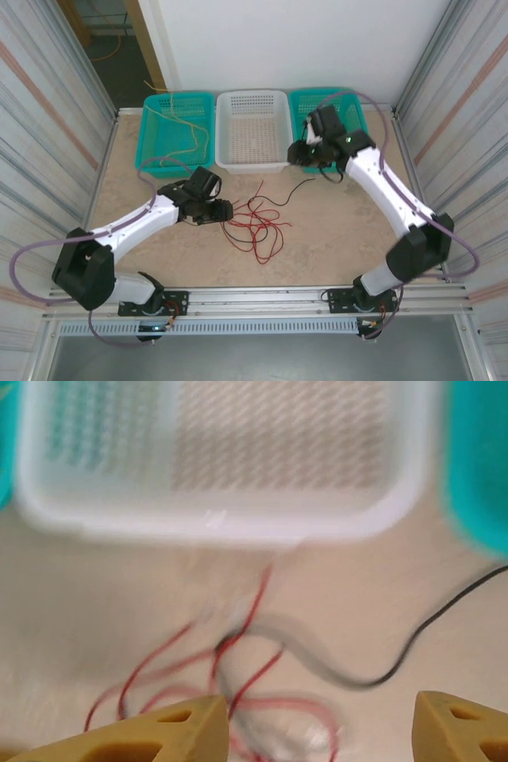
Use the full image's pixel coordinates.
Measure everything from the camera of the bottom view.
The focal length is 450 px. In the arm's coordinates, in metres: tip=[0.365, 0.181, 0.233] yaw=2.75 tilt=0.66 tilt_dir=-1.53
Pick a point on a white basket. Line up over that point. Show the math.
White basket: pixel (218, 521)
Where the gripper would land: (423, 638)
Gap right in the image ≈ -0.095 m
Gap up in the image ≈ 0.067 m
Image right, in the arm's axes = (cos(yaw), sin(yaw)) = (cos(2.75), sin(2.75)) = (-0.924, 0.382)
Image up, in the arm's axes = (-sin(yaw), cos(yaw)) = (-0.382, -0.924)
Move = gap right * image right + gap up * image up = -0.095 * (-0.924, 0.382) + 0.067 * (-0.382, -0.924) = (0.062, -0.098) m
New position = tip + move = (0.365, 0.181) + (0.062, -0.098) = (0.427, 0.083) m
Length of the move = sqrt(0.062^2 + (-0.098)^2) = 0.116 m
Lined up to begin with (within 0.02 m)? 0.116 >= 0.02, so no
